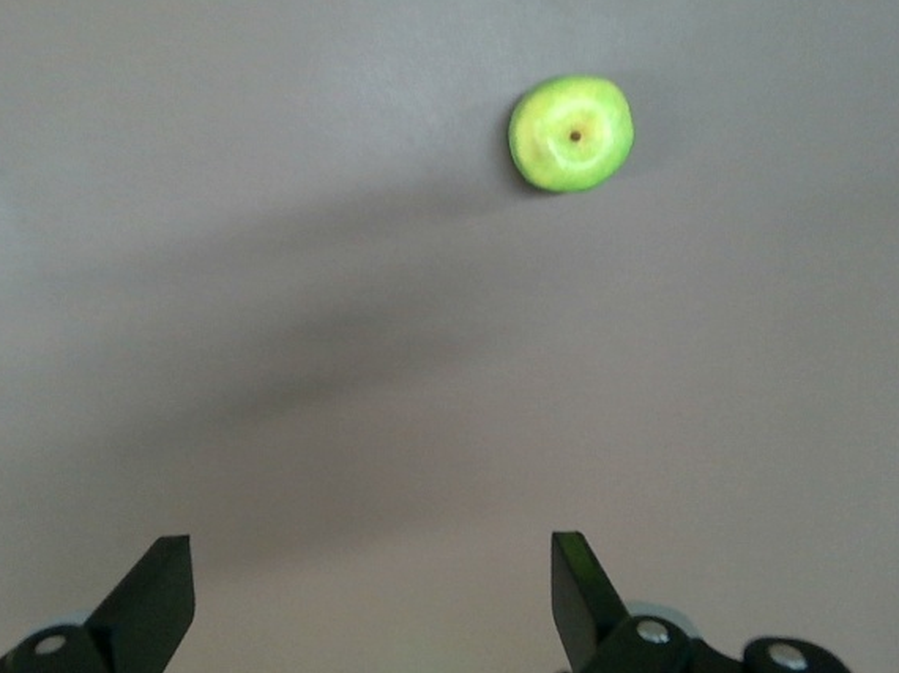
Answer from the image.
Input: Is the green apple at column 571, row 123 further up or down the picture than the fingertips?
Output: up
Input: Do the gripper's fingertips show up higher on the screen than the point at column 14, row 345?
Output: nope
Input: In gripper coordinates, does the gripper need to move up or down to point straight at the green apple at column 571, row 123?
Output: up
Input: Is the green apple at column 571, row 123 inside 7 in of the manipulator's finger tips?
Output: nope
